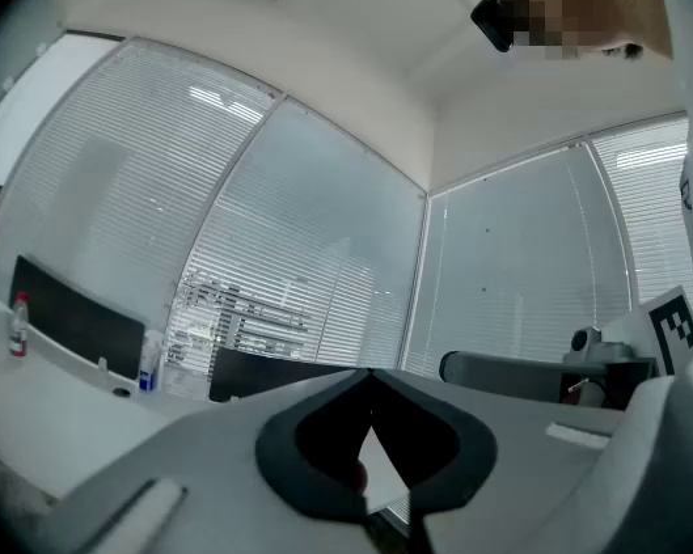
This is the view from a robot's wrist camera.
Is pixel (412, 236) at less than 3m from the camera? Write 1 for yes and 0 for no. -> 1
Is pixel (231, 214) at less than 0.32m from the camera? Write 1 for yes and 0 for no. -> 0
Is pixel (498, 212) at less than 0.62m from the camera? Write 1 for yes and 0 for no. -> 0
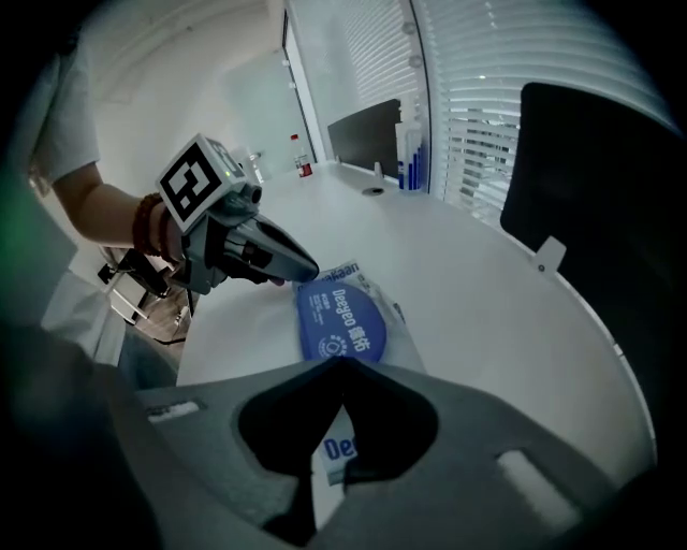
Is pixel (308, 208) at less than 0.18m from the camera? Write 1 for yes and 0 for no. -> 0
Is pixel (274, 335) at less than 0.09m from the camera? Write 1 for yes and 0 for no. -> 0
Is pixel (323, 129) at less than 2m from the camera? Write 1 for yes and 0 for no. -> 1
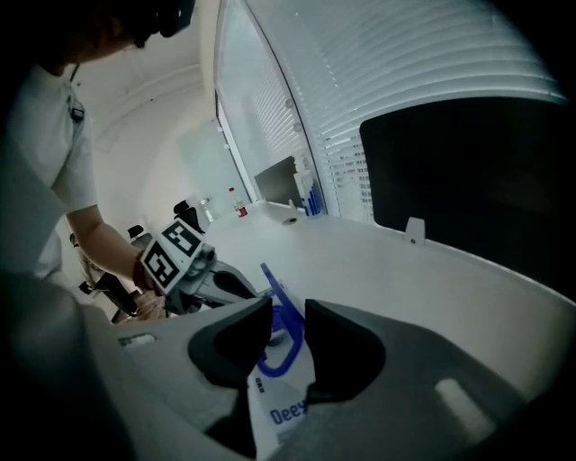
Is pixel (336, 137) at less than 0.6m from the camera? Write 1 for yes and 0 for no. -> 1
Is pixel (379, 206) at less than 0.37m from the camera? Write 1 for yes and 0 for no. -> 1
Is pixel (283, 254) at less than 0.17m from the camera? Write 1 for yes and 0 for no. -> 0
